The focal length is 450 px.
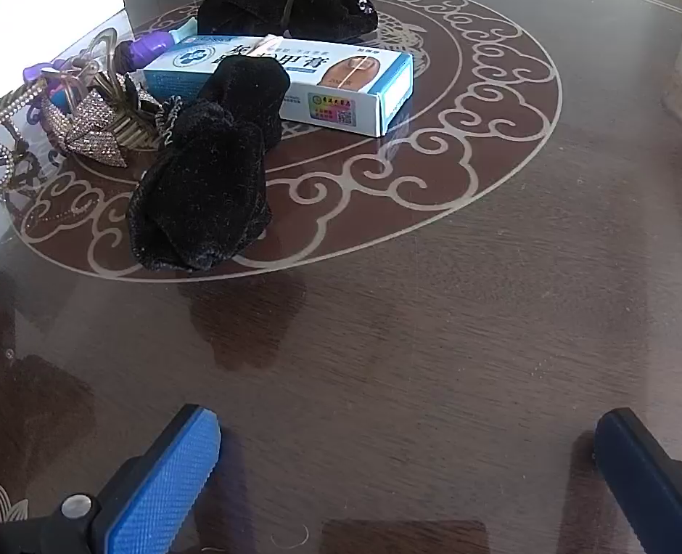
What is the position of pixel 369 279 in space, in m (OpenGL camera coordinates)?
(0.009, -0.001, -0.142)

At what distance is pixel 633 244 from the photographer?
0.453 feet

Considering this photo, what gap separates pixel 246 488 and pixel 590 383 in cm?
10.1

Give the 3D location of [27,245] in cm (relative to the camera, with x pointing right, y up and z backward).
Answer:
(-15.3, 1.5, -17.6)

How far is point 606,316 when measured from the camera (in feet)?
0.41

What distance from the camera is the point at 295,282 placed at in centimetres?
14.5

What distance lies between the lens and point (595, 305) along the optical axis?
0.414 feet

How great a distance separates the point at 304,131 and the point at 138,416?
13.6 cm

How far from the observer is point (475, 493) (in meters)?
0.10

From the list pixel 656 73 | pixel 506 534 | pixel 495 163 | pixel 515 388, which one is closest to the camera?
pixel 506 534

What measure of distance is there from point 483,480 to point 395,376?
0.04m

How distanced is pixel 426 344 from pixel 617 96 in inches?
7.36

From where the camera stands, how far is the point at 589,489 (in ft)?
0.31

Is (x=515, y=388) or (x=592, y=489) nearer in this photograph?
(x=592, y=489)

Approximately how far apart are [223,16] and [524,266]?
21.5cm

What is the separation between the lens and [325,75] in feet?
0.59

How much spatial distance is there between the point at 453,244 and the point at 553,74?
0.477 ft

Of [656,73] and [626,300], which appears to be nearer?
[626,300]

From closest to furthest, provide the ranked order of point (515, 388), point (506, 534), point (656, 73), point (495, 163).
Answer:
point (506, 534) < point (515, 388) < point (495, 163) < point (656, 73)

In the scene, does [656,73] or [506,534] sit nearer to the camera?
[506,534]

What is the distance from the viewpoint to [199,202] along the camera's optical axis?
0.383ft

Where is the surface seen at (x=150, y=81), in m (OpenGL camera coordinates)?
(-0.107, 0.105, -0.213)

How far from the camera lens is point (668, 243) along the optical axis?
13.6 centimetres
